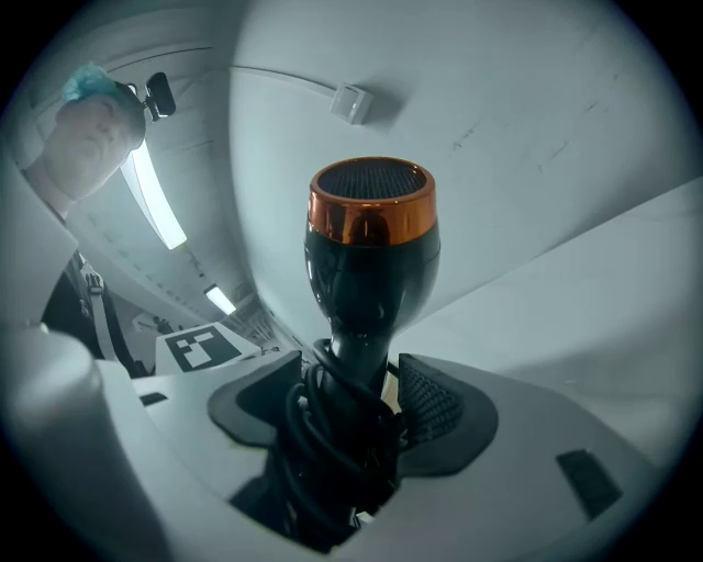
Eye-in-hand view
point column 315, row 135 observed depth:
17in
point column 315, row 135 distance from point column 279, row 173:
12in
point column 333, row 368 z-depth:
4in
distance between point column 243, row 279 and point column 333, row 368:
139in
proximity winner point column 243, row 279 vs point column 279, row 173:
Point column 279, row 173
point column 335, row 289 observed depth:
3in
